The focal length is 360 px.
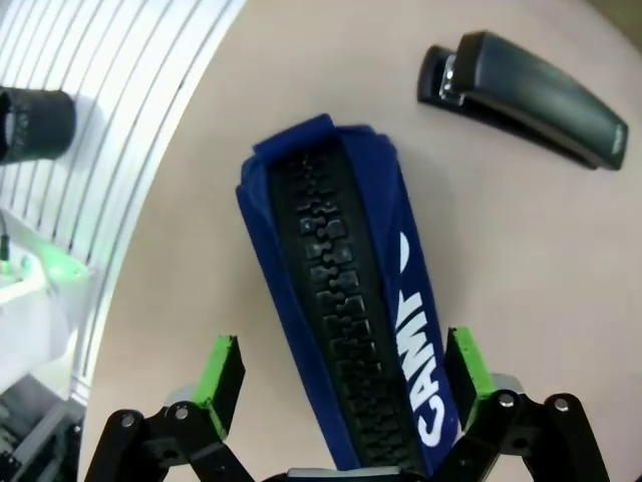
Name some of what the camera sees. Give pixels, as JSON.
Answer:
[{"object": "navy pencil pouch", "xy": [331, 282]}]

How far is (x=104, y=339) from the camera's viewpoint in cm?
22.1

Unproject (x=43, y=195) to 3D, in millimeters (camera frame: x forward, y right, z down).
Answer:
(337, -326, -61)

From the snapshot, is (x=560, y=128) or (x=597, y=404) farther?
(x=597, y=404)

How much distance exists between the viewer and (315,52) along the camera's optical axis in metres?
0.172

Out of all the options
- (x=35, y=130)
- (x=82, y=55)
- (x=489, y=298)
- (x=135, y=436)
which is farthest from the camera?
(x=82, y=55)

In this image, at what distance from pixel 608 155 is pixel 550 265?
77 millimetres

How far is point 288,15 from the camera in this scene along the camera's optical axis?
6.57 inches

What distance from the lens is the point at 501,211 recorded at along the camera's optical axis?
186 millimetres

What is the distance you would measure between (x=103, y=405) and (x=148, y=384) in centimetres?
6.1

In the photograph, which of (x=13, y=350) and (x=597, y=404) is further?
(x=13, y=350)

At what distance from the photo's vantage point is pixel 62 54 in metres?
0.297

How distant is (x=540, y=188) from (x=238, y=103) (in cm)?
17.4

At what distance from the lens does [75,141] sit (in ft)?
1.063

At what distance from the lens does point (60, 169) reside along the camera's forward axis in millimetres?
331

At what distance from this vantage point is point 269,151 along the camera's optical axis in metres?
0.123

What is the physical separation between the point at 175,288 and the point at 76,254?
0.790ft

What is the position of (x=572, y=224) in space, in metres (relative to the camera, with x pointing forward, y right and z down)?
(0.185, 0.152, -0.014)
